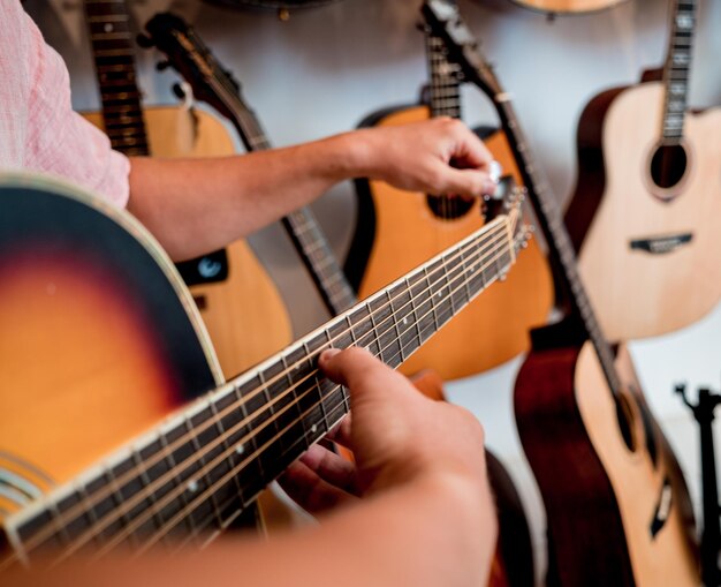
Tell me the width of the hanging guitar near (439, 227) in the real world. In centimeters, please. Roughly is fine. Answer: 32 cm
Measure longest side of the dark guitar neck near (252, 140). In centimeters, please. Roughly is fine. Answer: 51 cm
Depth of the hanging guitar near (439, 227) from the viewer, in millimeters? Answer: 1775 mm
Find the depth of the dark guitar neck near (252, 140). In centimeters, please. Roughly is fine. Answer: 155 cm
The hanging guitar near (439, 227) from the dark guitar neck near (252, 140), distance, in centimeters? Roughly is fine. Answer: 39 cm
